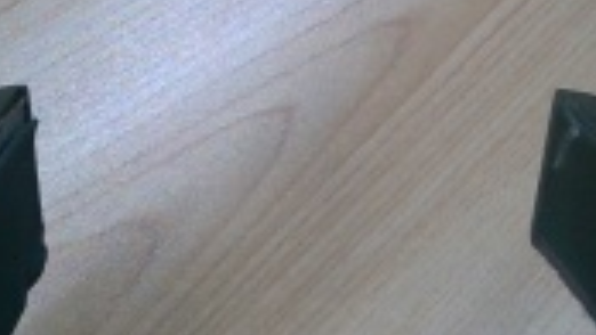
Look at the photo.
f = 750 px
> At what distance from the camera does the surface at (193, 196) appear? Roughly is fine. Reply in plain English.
Depth: 6 inches.
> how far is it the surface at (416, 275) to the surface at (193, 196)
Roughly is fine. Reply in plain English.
The distance is about 2 inches.
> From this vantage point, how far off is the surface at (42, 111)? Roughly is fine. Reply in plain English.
About 6 inches.
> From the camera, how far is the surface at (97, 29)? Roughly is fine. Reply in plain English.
Maybe 6 inches.
